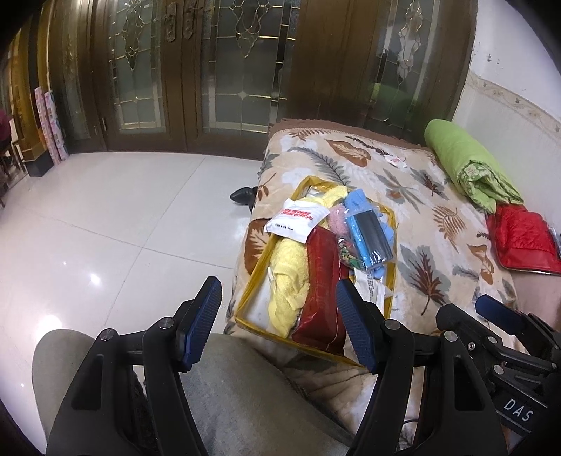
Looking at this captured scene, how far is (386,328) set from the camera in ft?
0.232

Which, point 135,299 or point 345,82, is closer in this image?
point 135,299

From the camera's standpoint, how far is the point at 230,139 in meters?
1.227

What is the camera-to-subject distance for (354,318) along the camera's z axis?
85 millimetres

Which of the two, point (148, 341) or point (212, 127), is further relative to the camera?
point (212, 127)

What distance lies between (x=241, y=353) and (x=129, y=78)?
1.652 metres

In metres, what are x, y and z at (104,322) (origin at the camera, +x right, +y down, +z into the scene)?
(-0.632, 0.335, 0.541)

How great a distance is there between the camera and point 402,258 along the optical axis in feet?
1.164

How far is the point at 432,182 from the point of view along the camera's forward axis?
1.891 ft

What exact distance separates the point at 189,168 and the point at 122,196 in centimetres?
43.3

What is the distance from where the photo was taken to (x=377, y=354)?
0.062 meters

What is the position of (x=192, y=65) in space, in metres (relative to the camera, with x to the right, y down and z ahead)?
(-0.486, -0.938, 0.892)

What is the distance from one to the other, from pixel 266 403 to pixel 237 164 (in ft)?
4.094

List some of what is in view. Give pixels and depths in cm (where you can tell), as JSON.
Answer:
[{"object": "red quilted cushion", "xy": [522, 239]}, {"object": "small white packet", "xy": [396, 160], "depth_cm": 60.4}, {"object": "red packet", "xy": [321, 281], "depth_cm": 23.1}, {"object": "rolled green quilt", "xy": [466, 161]}, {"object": "blue cloth", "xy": [358, 200], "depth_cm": 34.3}, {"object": "yellow towel", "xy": [288, 267], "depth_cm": 25.1}]

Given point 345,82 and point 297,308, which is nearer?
point 297,308

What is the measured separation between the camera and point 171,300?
66.0 centimetres

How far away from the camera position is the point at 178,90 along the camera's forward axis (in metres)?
1.005

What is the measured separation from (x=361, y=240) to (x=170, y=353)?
0.264 m
